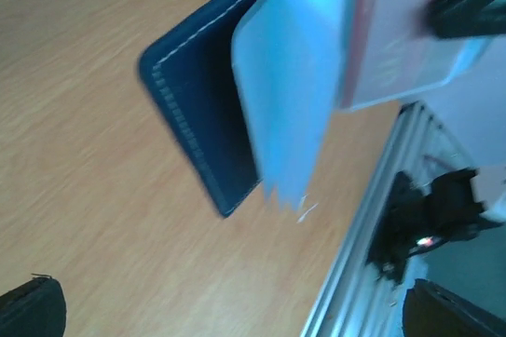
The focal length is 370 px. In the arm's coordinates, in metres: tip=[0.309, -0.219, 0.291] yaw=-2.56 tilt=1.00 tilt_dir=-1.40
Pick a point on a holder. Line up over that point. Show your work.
Holder: at (201, 112)
Where the gripper would land: (66, 322)
Error right in the image ≈ -0.016 m, ignoring height (the point only appears right of the landing spot because of the viewpoint)
Error up in the image ≈ 0.049 m
Image right, in the arm's axes = (cos(yaw), sin(yaw)) = (cos(-2.56), sin(-2.56)) = (-0.836, -0.549)
Image up, in the arm's axes = (-sin(yaw), cos(yaw)) = (0.549, -0.836)
Move = error right × image right + error up × image up = -0.016 × (-0.836, -0.549) + 0.049 × (0.549, -0.836) = (0.040, -0.032) m
New position = tip + move = (0.309, -0.219) + (0.040, -0.032) = (0.349, -0.251) m
Distance to move = √(0.040² + (-0.032)²) = 0.051 m
Lined up already (within 0.02 m)? 0.051 ≥ 0.02, so no
